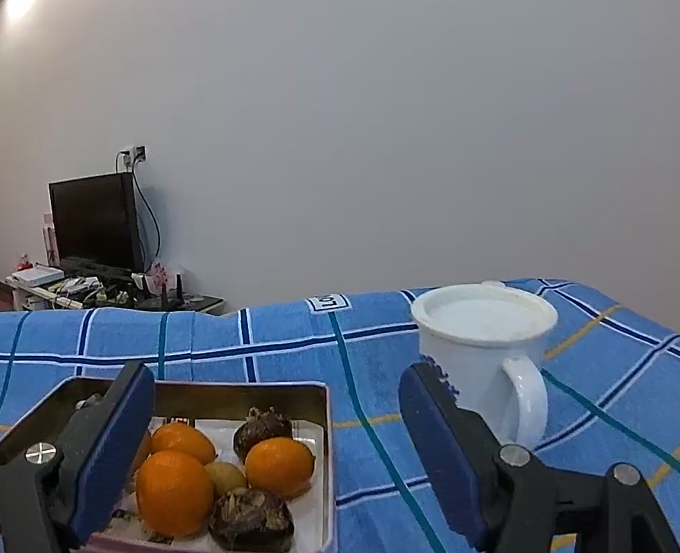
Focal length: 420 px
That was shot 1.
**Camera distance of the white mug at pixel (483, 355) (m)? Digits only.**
0.232

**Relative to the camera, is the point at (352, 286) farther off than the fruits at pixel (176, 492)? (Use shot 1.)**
yes

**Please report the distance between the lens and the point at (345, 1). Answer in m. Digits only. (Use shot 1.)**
1.131

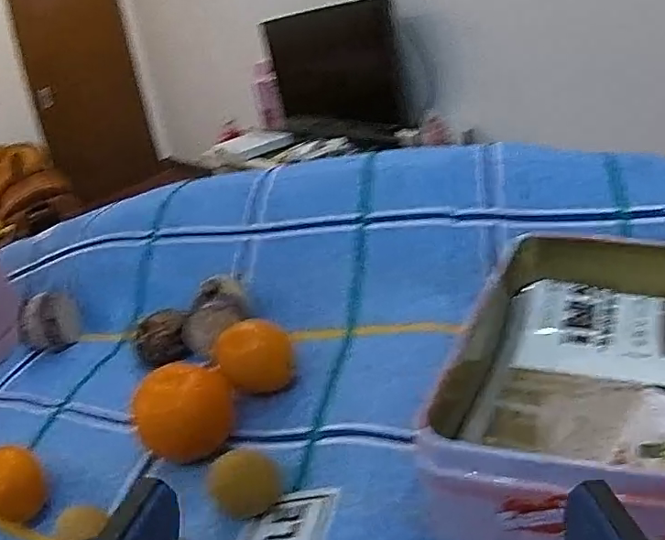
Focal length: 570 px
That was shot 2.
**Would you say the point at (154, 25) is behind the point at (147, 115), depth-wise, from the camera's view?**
no

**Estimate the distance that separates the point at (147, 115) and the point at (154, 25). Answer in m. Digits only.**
0.864

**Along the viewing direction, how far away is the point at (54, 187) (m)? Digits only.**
3.148

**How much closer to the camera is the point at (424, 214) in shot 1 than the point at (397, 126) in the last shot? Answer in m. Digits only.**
0.567

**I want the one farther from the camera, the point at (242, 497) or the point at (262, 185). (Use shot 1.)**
point at (262, 185)

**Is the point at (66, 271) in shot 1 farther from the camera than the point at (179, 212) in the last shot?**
yes

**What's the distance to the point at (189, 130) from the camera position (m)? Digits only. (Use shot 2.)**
3.874

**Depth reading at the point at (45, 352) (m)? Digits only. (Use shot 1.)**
0.316

